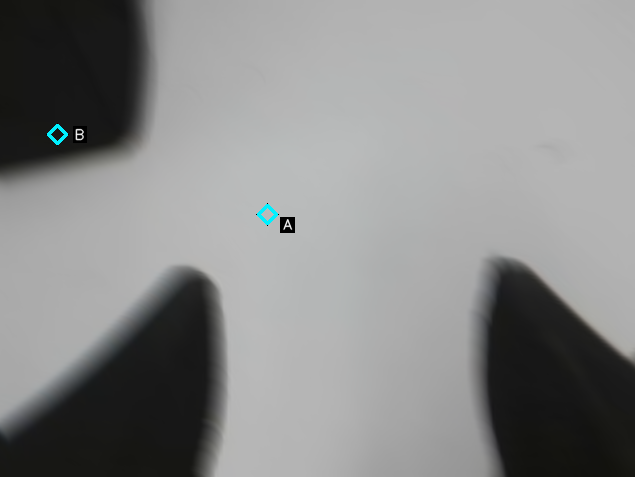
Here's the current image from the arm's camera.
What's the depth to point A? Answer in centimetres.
37.4
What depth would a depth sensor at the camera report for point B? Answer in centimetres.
38.3
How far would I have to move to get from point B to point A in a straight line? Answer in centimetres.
11.0
